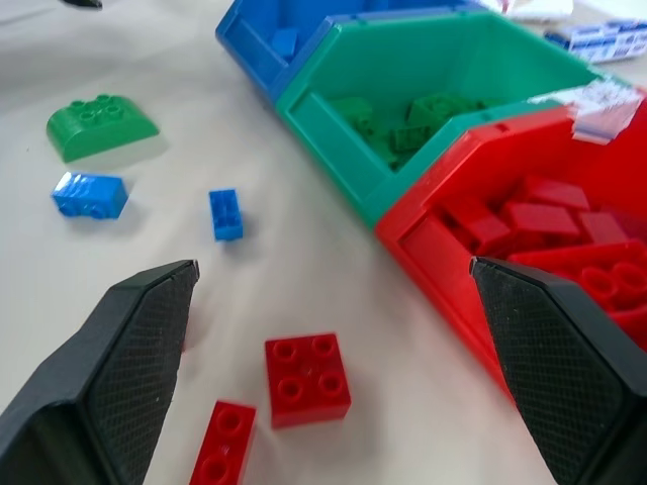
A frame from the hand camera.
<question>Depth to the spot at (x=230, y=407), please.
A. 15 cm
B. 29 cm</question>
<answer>A. 15 cm</answer>
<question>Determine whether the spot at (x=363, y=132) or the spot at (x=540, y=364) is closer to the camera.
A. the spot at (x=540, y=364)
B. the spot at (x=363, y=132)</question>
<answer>A. the spot at (x=540, y=364)</answer>
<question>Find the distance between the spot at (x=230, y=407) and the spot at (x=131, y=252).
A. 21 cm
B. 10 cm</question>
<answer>B. 10 cm</answer>
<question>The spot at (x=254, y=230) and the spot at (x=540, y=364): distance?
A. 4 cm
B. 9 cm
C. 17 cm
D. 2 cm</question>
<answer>C. 17 cm</answer>
